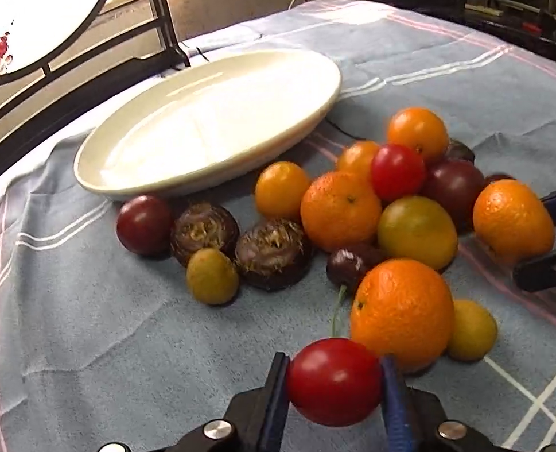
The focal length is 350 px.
Q: Determine the distance from the spot at (345, 431) to the spot at (49, 258). Measure in centimeters. A rough figure will do. Format: JSON
A: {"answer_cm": 25}
Q: How far is the spot at (477, 174) from me, looking through this camera in centimeters? A rough figure will do. Format: JSON
A: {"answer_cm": 17}
Q: Depth reading at the spot at (259, 167) in centimeters? A rough figure will do. Format: JSON
A: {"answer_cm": 26}
Q: How far is the spot at (370, 305) from me, looking through this camera in centimeters? A rough figure will do. Format: JSON
A: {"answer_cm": 12}
Q: Could you estimate how far the spot at (345, 431) is from the camera in centimeters? A rough figure will do. Format: JSON
A: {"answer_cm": 12}
Q: whats closer to the camera the spot at (61, 255) or the spot at (78, 321)
Format: JSON
A: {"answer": "spot at (78, 321)"}
Q: Guess how far the spot at (49, 258) is from the lens. Measure in centimeters. A rough figure will do. Format: JSON
A: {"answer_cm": 24}
Q: If you stretched a string from the spot at (370, 305) straight to the spot at (78, 321), how long would it be in centimeters? A rough figure will do. Format: JSON
A: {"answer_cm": 18}
